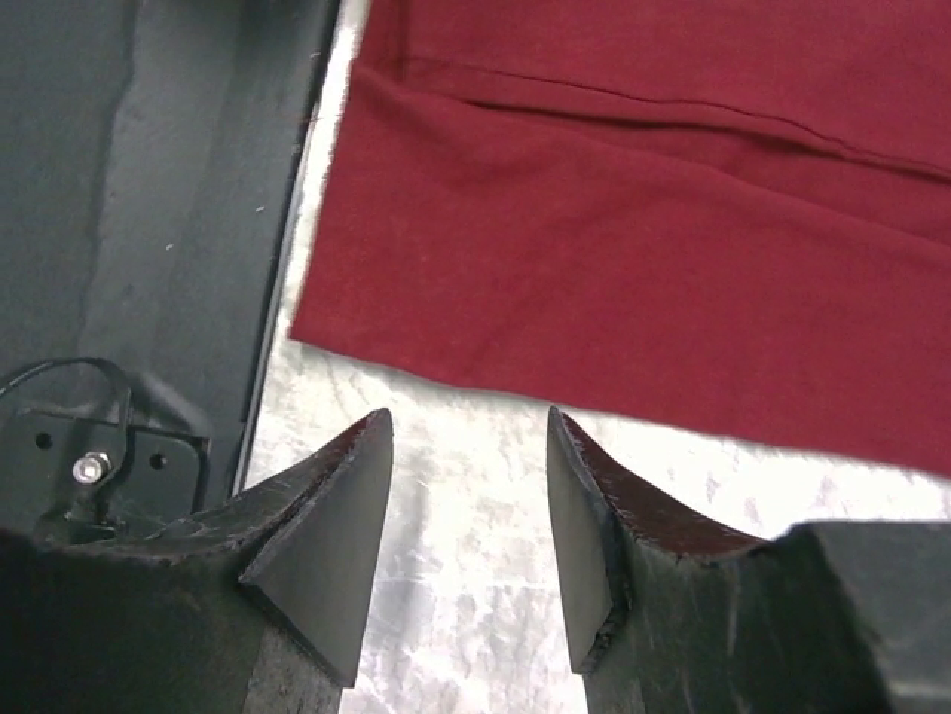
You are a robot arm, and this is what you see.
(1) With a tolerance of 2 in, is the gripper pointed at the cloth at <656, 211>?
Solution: no
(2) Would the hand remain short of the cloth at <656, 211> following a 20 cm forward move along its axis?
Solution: no
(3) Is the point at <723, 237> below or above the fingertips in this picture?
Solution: above
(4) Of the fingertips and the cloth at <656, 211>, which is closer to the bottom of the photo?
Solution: the fingertips
